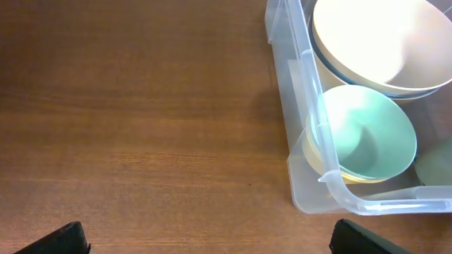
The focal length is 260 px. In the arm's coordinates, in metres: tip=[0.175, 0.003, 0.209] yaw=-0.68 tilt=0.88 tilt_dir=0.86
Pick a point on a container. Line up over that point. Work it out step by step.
Container: at (416, 198)
Where the gripper would land: (201, 251)
Error right in the picture ≈ 0.169 m
Error up in the picture ≈ 0.038 m
Picture right, in the arm's axes = (cos(yaw), sin(yaw)) = (cos(-0.68), sin(-0.68)) = (0.778, -0.629)
Picture up, in the arm's axes = (-sin(yaw), cos(yaw)) = (0.629, 0.778)
Move = error right × picture right + error up × picture up = 0.169 × (0.778, -0.629) + 0.038 × (0.629, 0.778) = (0.155, -0.077) m
Target = tip + move = (0.175, 0.003) + (0.155, -0.077) = (0.330, -0.074) m
Length of the move = √(0.155² + (-0.077)²) = 0.173 m
Lined up to begin with (within 0.02 m)? 0.173 ≥ 0.02, so no
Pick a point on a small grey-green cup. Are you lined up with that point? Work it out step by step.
Small grey-green cup: at (439, 165)
Where the gripper would land: (201, 251)
Error right in the picture ≈ 0.286 m
Error up in the picture ≈ 0.098 m
Picture right, in the arm's axes = (cos(yaw), sin(yaw)) = (cos(-0.68), sin(-0.68)) = (0.778, -0.629)
Picture up, in the arm's axes = (-sin(yaw), cos(yaw)) = (0.629, 0.778)
Move = error right × picture right + error up × picture up = 0.286 × (0.778, -0.629) + 0.098 × (0.629, 0.778) = (0.284, -0.104) m
Target = tip + move = (0.175, 0.003) + (0.284, -0.104) = (0.459, -0.101) m
Length of the move = √(0.284² + (-0.104)²) = 0.302 m
Lined up (within 0.02 m)? 0.302 ≥ 0.02, so no
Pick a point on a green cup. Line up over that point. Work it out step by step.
Green cup: at (371, 126)
Where the gripper would land: (201, 251)
Error right in the picture ≈ 0.216 m
Error up in the picture ≈ 0.151 m
Picture right, in the arm's axes = (cos(yaw), sin(yaw)) = (cos(-0.68), sin(-0.68)) = (0.778, -0.629)
Picture up, in the arm's axes = (-sin(yaw), cos(yaw)) = (0.629, 0.778)
Move = error right × picture right + error up × picture up = 0.216 × (0.778, -0.629) + 0.151 × (0.629, 0.778) = (0.263, -0.018) m
Target = tip + move = (0.175, 0.003) + (0.263, -0.018) = (0.438, -0.015) m
Length of the move = √(0.263² + (-0.018)²) = 0.264 m
Lined up to begin with (within 0.02 m)? 0.264 ≥ 0.02, so no
